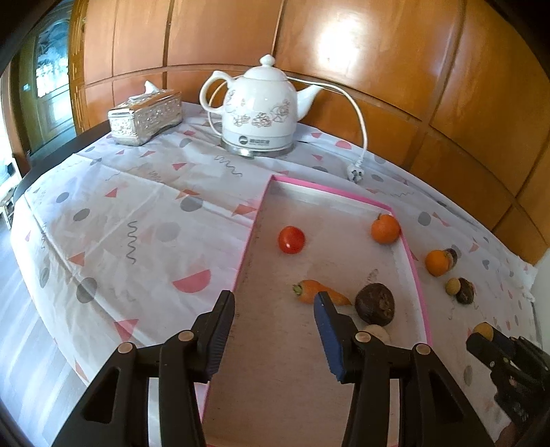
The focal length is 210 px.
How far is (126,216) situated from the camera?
0.749 feet

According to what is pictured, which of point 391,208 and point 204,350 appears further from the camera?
point 391,208

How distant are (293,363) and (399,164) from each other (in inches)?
19.51

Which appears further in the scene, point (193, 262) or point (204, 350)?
point (193, 262)

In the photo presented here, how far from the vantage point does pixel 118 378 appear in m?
0.045

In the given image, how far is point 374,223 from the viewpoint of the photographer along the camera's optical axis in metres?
0.254

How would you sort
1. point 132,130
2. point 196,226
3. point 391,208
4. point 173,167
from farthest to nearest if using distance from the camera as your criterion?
1. point 132,130
2. point 173,167
3. point 391,208
4. point 196,226

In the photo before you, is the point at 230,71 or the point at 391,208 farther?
the point at 230,71

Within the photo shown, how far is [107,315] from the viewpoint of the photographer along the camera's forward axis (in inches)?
5.53

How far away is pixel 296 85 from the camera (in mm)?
404

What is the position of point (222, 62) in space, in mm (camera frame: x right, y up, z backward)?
(-136, 474, -407)

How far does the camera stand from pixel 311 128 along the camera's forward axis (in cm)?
44.2

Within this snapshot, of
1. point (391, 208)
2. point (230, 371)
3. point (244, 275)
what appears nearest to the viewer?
point (230, 371)

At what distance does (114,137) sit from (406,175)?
0.718 m

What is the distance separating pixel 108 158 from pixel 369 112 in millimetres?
585

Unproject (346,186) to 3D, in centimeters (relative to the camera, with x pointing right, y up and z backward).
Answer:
(11.8, 8.4, -32.0)

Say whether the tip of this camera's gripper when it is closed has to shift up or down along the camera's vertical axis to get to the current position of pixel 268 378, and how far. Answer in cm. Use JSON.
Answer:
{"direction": "down", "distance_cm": 7.3}

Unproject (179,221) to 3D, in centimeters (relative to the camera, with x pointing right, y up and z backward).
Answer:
(-11.2, 2.0, -23.6)

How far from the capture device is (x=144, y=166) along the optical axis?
1.030ft

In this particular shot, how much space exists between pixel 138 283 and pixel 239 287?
10.2 cm

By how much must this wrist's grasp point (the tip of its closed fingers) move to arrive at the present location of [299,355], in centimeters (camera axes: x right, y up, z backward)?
(2.2, -6.1, -2.3)

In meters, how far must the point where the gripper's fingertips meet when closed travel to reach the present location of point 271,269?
0.077

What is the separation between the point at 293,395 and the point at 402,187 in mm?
449

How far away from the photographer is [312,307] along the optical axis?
7.31 inches

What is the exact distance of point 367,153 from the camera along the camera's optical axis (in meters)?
0.415

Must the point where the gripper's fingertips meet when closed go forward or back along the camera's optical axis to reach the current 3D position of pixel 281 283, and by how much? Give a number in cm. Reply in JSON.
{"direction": "forward", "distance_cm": 6.8}

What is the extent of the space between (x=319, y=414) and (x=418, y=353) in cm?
11.4
